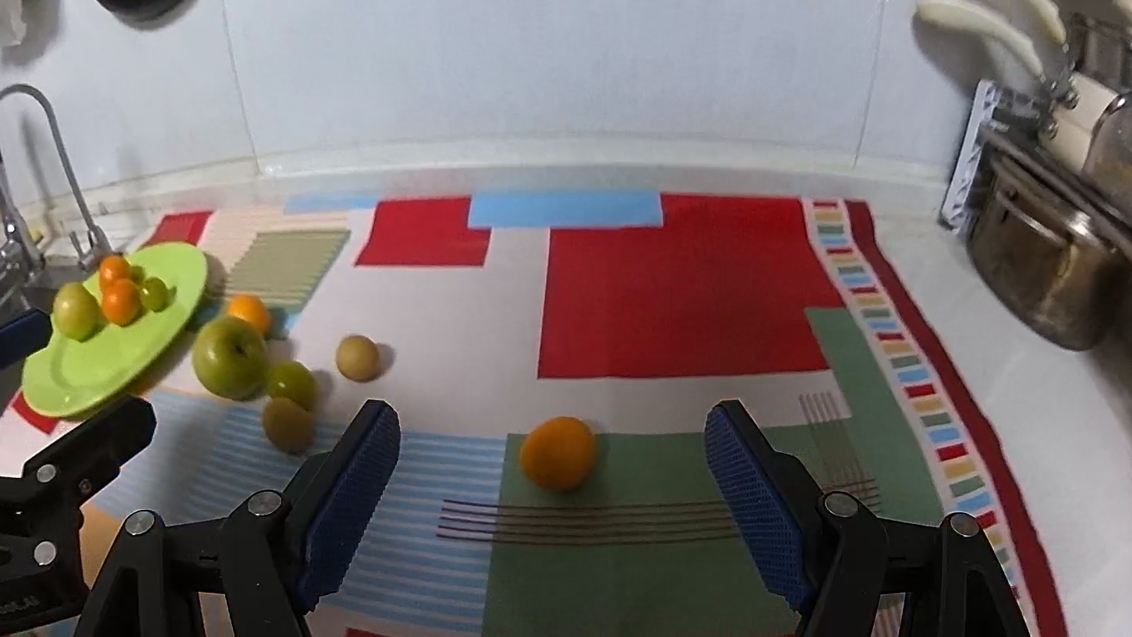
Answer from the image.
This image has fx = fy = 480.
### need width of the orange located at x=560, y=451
3.2cm

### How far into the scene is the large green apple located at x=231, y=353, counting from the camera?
22.4cm

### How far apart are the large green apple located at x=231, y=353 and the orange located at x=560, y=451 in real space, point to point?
18.9cm

